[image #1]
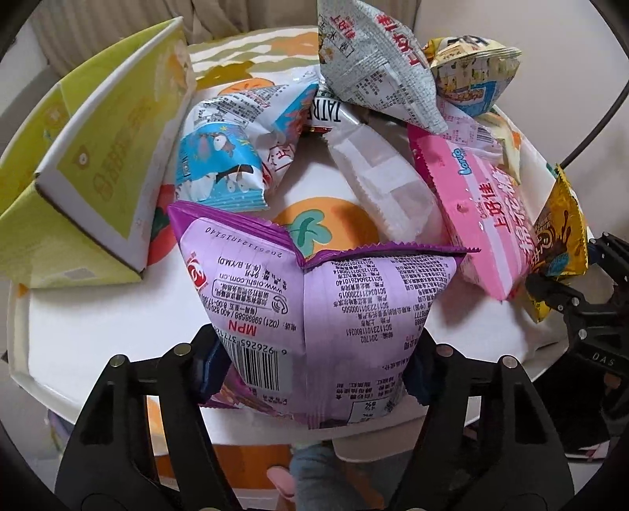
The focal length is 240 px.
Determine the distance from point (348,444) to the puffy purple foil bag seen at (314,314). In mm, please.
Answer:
As the crow flies, point (348,444) to the puffy purple foil bag seen at (314,314) is 98 millimeters.
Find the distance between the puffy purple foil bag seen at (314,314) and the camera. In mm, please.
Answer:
The distance between the lens and the puffy purple foil bag seen at (314,314) is 70 millimeters.
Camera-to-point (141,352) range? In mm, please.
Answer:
From the lens, point (141,352) is about 117 millimeters away.
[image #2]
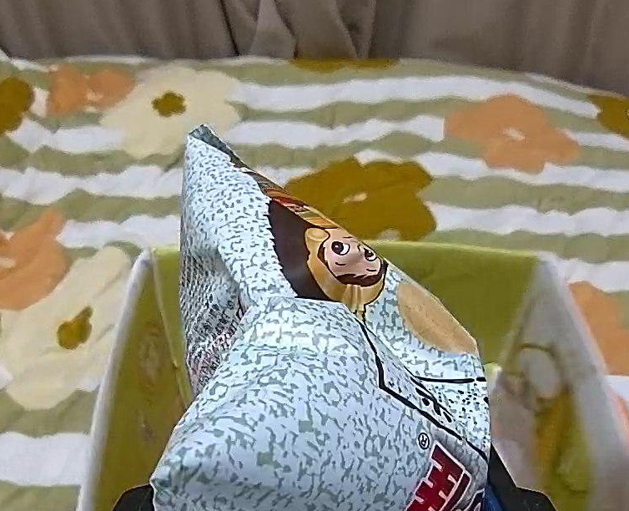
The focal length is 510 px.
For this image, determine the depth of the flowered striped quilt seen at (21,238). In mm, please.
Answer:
The camera sees the flowered striped quilt seen at (21,238) at a depth of 710 millimeters.
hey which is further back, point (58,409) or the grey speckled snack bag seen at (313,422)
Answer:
Out of point (58,409) and the grey speckled snack bag seen at (313,422), the one further from the camera is point (58,409).
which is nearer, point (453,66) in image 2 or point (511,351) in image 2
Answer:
Looking at point (453,66) in image 2 and point (511,351) in image 2, the camera sits closer to point (511,351) in image 2.
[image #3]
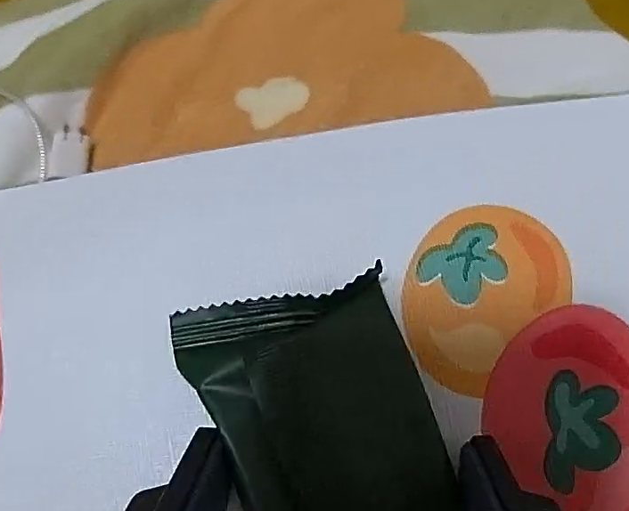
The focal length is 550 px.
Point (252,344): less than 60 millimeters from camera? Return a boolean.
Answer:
false
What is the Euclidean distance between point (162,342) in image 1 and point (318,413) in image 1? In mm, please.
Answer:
A straight line from point (162,342) in image 1 to point (318,413) in image 1 would be 108 millimeters long.
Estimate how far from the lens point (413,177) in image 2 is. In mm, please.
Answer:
The distance from the camera to point (413,177) in image 2 comes out to 833 millimeters.
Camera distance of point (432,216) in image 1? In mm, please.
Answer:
The picture puts point (432,216) in image 1 at a depth of 113 millimeters.
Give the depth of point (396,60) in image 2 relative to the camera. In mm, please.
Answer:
From the lens, point (396,60) in image 2 is about 1129 millimeters away.
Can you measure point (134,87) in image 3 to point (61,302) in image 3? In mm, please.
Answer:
The Euclidean distance from point (134,87) in image 3 to point (61,302) in image 3 measures 289 millimeters.
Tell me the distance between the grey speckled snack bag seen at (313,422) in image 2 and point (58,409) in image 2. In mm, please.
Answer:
The straight-line distance between the grey speckled snack bag seen at (313,422) in image 2 and point (58,409) in image 2 is 550 millimeters.
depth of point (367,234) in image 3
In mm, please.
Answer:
Along the camera's viewing axis, point (367,234) in image 3 is 132 millimeters out.
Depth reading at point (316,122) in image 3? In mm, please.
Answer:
Point (316,122) in image 3 has a depth from the camera of 365 millimeters.
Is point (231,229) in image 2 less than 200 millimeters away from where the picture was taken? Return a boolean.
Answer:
true
